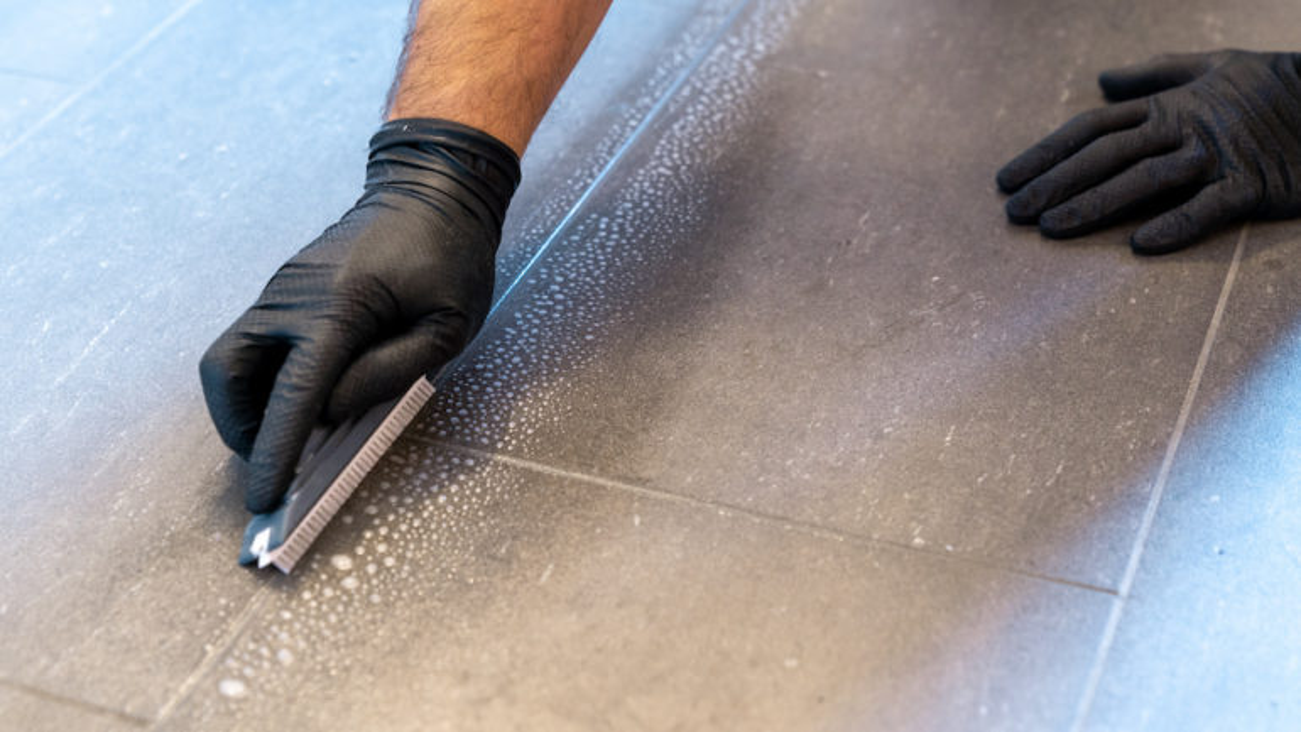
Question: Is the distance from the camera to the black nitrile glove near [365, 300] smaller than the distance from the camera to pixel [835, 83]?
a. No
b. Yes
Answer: b.

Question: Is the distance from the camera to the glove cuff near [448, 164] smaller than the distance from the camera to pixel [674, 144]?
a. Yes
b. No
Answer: a.

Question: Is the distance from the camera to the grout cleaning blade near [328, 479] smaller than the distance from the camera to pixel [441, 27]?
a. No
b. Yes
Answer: b.

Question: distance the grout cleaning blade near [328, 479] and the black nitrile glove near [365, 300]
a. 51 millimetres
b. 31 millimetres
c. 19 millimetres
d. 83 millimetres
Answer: d.

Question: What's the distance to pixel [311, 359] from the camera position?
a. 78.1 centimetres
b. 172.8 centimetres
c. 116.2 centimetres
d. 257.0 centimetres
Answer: a.

